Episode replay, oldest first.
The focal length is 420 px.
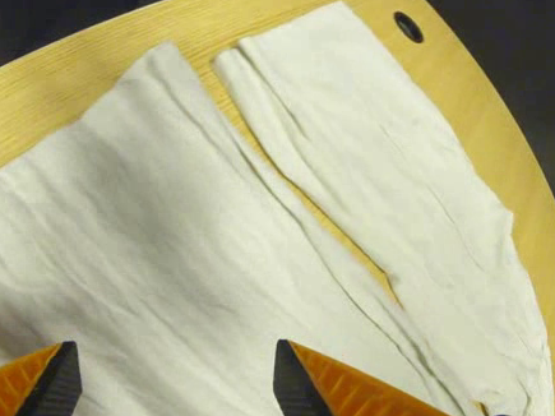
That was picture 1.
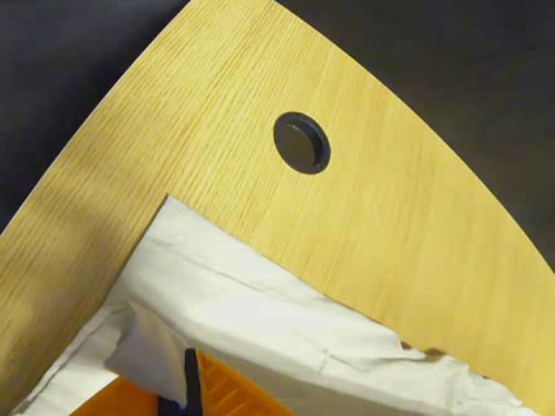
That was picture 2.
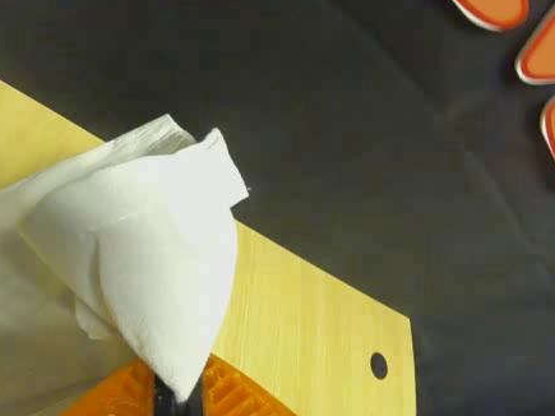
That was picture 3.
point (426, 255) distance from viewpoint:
531 millimeters
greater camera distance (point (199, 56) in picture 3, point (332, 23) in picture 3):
Point (199, 56) in picture 3
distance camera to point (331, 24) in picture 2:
388 millimeters
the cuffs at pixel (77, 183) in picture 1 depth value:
217 millimeters
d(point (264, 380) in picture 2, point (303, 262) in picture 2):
103 millimeters
